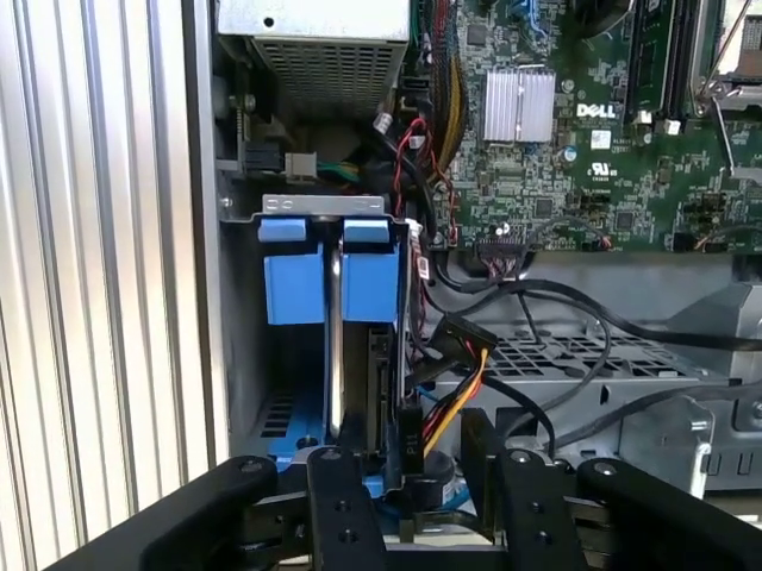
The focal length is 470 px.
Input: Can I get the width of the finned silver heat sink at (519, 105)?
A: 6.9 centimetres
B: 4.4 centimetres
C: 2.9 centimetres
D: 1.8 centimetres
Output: B: 4.4 centimetres
